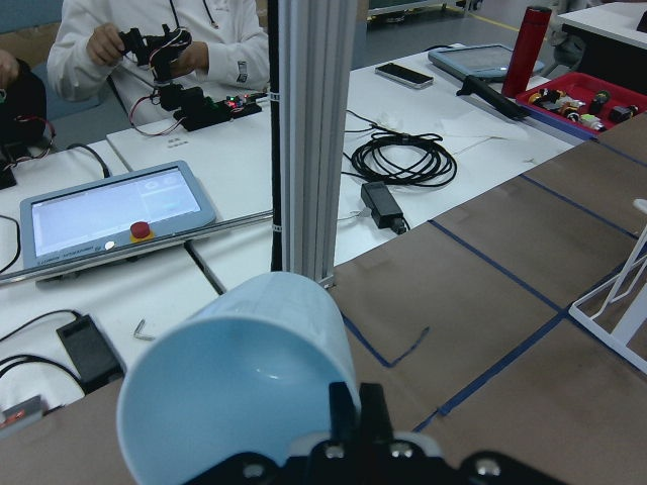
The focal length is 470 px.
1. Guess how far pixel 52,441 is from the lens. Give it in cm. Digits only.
45.8
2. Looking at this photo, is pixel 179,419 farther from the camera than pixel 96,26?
No
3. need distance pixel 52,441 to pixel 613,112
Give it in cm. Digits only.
133.1
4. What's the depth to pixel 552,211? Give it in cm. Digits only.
78.1
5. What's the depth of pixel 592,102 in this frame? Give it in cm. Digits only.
120.6
